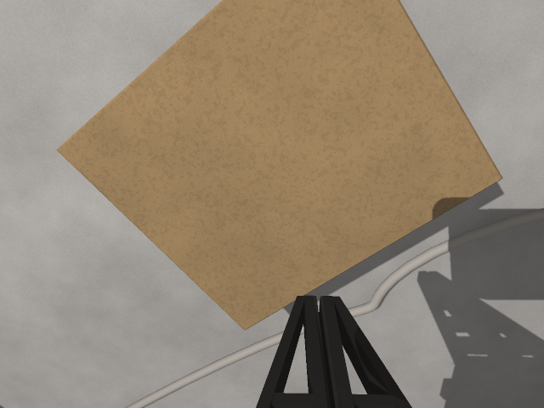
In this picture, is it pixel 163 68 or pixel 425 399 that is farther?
pixel 425 399

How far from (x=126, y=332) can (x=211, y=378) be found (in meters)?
0.065

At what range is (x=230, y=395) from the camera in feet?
0.958

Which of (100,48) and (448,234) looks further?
(448,234)

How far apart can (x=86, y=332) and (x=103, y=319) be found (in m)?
0.017

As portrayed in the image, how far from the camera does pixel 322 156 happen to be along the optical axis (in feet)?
0.537

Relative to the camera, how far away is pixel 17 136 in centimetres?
21.1

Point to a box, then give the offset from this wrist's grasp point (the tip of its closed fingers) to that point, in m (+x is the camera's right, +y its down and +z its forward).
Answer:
(284, 146), offset (-0.005, -0.045, 0.068)

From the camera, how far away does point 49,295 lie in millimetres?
256

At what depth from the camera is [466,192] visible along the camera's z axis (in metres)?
0.169

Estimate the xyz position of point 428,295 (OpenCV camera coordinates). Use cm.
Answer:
(9.3, 5.4, 25.0)

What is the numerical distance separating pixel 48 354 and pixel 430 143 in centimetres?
26.8

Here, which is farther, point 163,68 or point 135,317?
point 135,317

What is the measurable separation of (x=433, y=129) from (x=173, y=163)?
0.328 ft

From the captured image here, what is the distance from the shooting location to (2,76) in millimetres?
198

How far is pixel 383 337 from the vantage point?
0.265m

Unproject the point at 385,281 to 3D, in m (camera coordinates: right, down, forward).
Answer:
(0.065, 0.045, 0.241)

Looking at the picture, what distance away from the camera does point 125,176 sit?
0.555 feet
